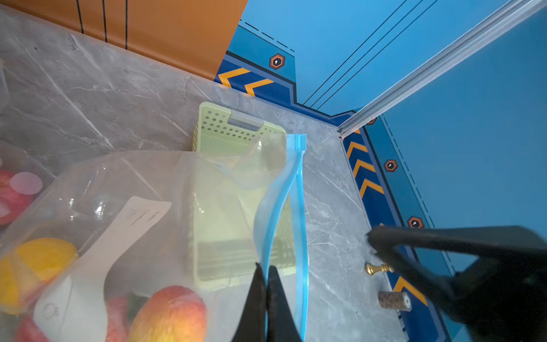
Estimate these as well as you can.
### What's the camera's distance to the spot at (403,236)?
~4.6in

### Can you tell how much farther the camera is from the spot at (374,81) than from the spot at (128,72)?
~10.3in

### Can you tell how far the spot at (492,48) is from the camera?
~20.6in

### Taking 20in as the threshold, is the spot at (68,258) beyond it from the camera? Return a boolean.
false

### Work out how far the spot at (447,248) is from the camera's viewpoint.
~4.3in

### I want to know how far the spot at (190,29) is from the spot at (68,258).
~17.3in

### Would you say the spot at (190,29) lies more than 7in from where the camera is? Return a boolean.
true

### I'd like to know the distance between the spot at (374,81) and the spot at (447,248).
~27.0in

